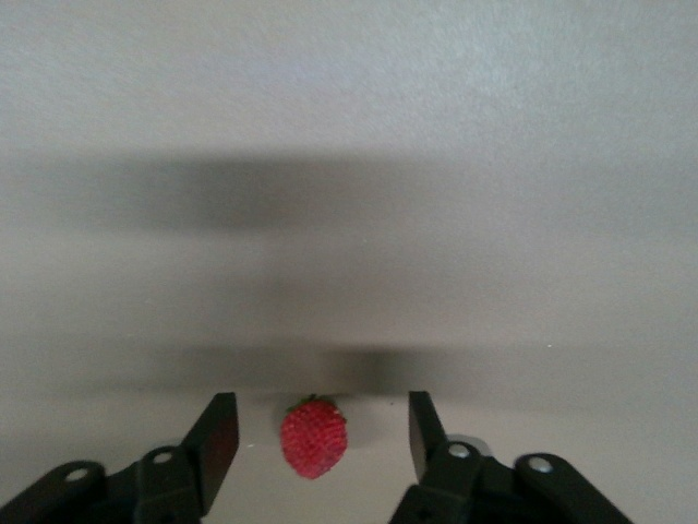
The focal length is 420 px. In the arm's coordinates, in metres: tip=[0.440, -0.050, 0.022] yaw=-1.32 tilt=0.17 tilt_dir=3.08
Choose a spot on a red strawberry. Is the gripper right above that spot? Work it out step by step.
Red strawberry: pixel (313, 426)
Spot straight below the gripper: (331, 372)
Error right in the picture ≈ -0.007 m
Error up in the picture ≈ -0.020 m
Picture right, in the arm's axes = (cos(yaw), sin(yaw)) = (cos(-1.32), sin(-1.32)) = (0.248, -0.969)
Picture up, in the arm's axes = (-sin(yaw), cos(yaw)) = (0.969, 0.248)
Move = error right × picture right + error up × picture up = -0.007 × (0.248, -0.969) + (-0.020) × (0.969, 0.248) = (-0.021, 0.002) m
Goal = tip + move = (0.440, -0.050) + (-0.021, 0.002) = (0.419, -0.048) m
Distance to move = √((-0.021)² + 0.002²) = 0.021 m
Lined up (within 0.02 m)? 0.021 ≥ 0.02, so no
